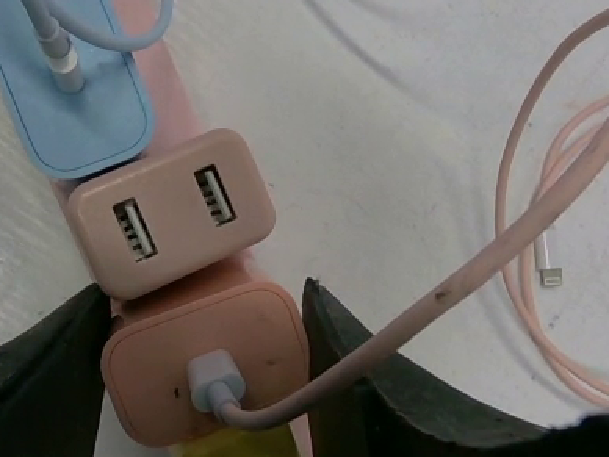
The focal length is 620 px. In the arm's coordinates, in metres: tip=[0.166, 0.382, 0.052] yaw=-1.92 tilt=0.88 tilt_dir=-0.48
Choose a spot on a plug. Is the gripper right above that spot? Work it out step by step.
Plug: pixel (171, 213)
Spot straight below the gripper: (204, 301)
Error right in the picture ≈ -0.010 m
Error up in the picture ≈ 0.021 m
Picture right, in the arm's axes = (cos(yaw), sin(yaw)) = (cos(-1.92), sin(-1.92)) = (-0.342, -0.940)
Picture up, in the arm's axes = (-sin(yaw), cos(yaw)) = (0.940, -0.342)
Move = error right · picture right + error up · picture up = -0.010 · (-0.342, -0.940) + 0.021 · (0.940, -0.342) = (0.023, 0.002) m
New position = tip + move = (0.166, 0.382) + (0.023, 0.002) = (0.189, 0.384) m
Distance to move = √(0.023² + 0.002²) = 0.023 m
Lined up (within 0.02 m)? 0.023 ≥ 0.02, so no
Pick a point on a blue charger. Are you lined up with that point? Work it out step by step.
Blue charger: pixel (83, 133)
Spot straight below the gripper: (204, 301)
Error right in the picture ≈ -0.027 m
Error up in the picture ≈ 0.037 m
Picture right, in the arm's axes = (cos(yaw), sin(yaw)) = (cos(-1.92), sin(-1.92)) = (-0.342, -0.940)
Picture up, in the arm's axes = (-sin(yaw), cos(yaw)) = (0.940, -0.342)
Move = error right · picture right + error up · picture up = -0.027 · (-0.342, -0.940) + 0.037 · (0.940, -0.342) = (0.044, 0.013) m
New position = tip + move = (0.166, 0.382) + (0.044, 0.013) = (0.210, 0.395) m
Distance to move = √(0.044² + 0.013²) = 0.046 m
Lined up (within 0.02 m)? 0.046 ≥ 0.02, so no
